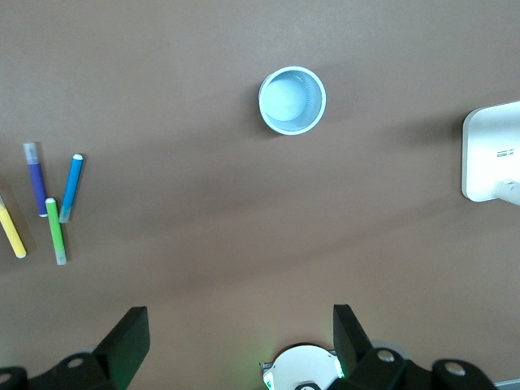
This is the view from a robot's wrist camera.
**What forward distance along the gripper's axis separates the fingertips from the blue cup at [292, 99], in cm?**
36.9

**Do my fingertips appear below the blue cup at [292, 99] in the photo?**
yes

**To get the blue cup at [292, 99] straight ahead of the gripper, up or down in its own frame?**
up

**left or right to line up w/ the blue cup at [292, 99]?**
right

